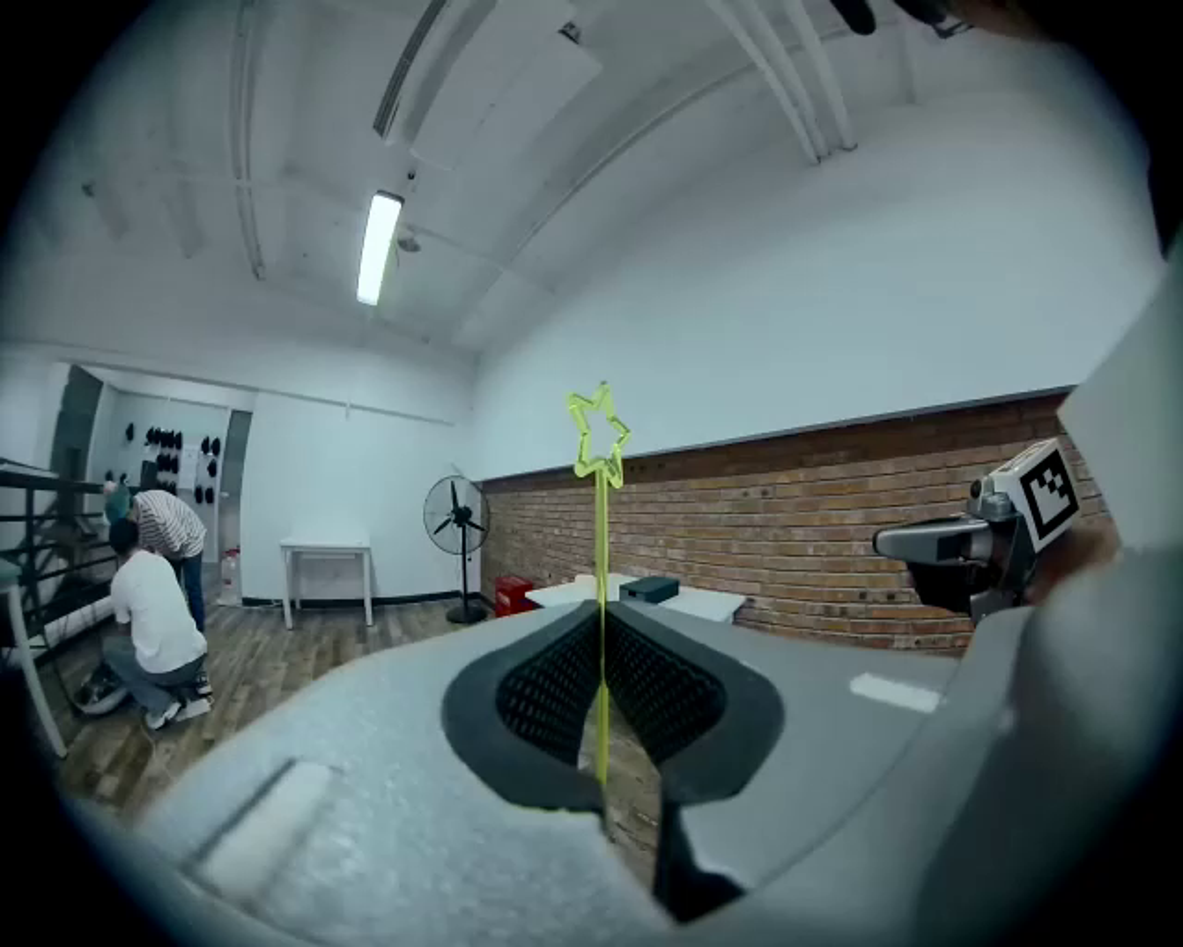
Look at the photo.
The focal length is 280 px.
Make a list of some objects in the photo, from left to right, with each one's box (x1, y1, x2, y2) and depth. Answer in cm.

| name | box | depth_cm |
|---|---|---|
| black pedestal fan | [423, 475, 490, 625] | 257.6 |
| red box | [495, 575, 536, 618] | 200.0 |
| white table | [525, 573, 745, 623] | 101.1 |
| dark gray box | [621, 577, 680, 603] | 107.8 |

